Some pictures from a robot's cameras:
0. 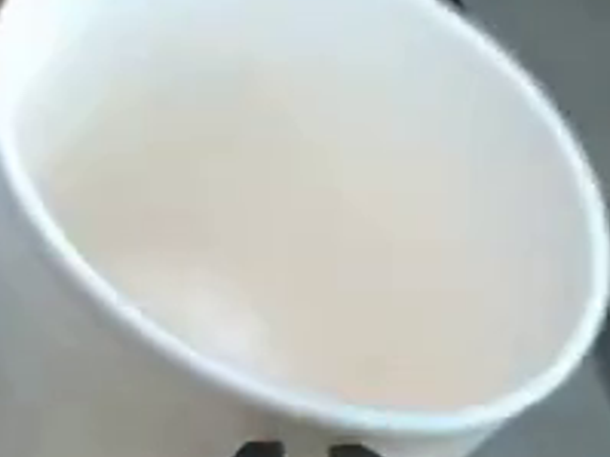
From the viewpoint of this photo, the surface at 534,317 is 0.14 m away.
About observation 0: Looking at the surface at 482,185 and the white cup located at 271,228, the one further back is the white cup located at 271,228.
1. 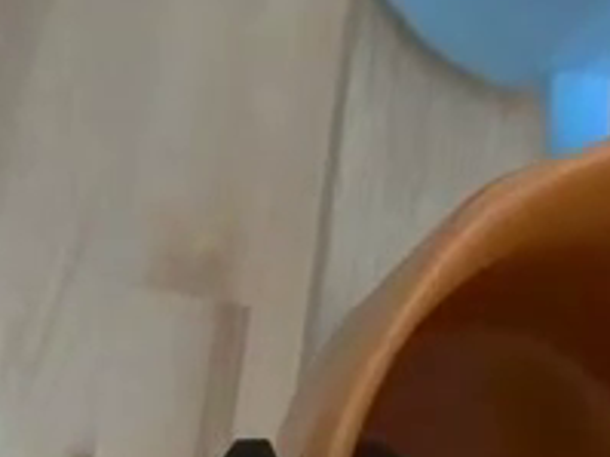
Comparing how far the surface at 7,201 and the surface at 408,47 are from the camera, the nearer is the surface at 408,47.
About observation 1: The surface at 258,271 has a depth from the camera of 0.35 m.
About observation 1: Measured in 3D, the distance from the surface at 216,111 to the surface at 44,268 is 0.09 m.
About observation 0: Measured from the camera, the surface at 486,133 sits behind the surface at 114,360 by 0.05 m.
